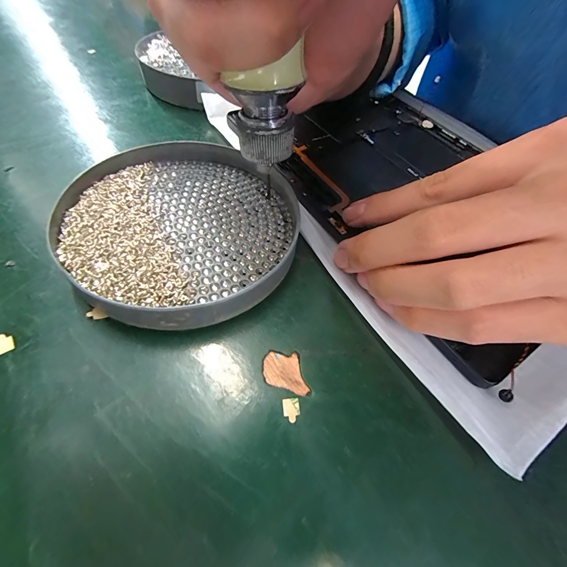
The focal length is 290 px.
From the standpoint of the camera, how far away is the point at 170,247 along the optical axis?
14.1 centimetres

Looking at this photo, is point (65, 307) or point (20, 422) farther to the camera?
point (65, 307)

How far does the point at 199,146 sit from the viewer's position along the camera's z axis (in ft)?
0.575

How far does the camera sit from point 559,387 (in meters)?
0.120

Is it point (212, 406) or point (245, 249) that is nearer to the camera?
point (212, 406)

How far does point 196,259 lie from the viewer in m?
0.140

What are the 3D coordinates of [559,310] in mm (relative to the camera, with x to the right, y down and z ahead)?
(95, 9, 100)

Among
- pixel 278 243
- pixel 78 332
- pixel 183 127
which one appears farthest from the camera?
pixel 183 127

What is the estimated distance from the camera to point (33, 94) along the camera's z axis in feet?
0.741

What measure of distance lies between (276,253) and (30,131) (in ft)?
0.644

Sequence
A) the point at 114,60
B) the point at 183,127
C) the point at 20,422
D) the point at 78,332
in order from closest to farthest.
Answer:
the point at 20,422 → the point at 78,332 → the point at 183,127 → the point at 114,60

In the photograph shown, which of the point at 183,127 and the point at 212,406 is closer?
the point at 212,406

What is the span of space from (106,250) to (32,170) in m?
0.101

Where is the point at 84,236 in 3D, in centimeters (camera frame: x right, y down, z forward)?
(-9.2, -2.2, 13.5)

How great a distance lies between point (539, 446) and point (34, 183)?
0.894 ft

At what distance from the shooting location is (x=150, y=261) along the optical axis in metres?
0.134

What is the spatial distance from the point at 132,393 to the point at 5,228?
11.5 centimetres

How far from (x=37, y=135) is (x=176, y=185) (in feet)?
0.380

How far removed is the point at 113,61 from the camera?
0.274 m

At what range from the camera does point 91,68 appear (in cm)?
26.2

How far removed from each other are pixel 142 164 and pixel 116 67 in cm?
17.4

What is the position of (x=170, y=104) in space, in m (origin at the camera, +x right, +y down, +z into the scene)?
(-0.092, -0.145, 0.236)

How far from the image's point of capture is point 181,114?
22.9cm
